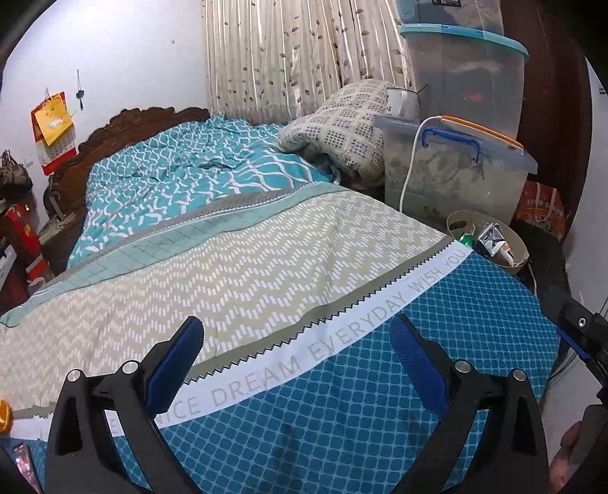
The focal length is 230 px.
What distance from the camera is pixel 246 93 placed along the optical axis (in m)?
1.589

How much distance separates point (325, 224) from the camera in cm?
43.4

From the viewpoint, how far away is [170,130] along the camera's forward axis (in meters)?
1.607

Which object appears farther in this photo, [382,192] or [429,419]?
[382,192]

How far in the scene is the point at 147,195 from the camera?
0.859m

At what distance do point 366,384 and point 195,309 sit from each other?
233mm

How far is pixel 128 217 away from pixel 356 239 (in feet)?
2.429

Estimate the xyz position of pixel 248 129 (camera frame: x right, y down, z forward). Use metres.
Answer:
(-0.389, -0.982, 1.605)

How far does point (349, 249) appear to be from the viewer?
372mm

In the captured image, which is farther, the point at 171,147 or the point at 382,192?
the point at 171,147

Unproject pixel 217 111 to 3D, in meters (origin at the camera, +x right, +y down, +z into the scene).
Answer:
(-0.824, -1.479, 1.963)

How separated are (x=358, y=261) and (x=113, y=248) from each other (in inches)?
21.26

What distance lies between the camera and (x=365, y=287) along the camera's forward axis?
0.295 m

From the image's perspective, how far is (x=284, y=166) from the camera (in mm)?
733

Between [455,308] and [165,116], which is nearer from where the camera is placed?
[455,308]

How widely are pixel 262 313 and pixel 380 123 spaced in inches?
22.01

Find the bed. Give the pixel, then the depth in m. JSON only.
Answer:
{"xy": [266, 258], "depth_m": 0.374}

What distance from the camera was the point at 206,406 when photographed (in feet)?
0.586
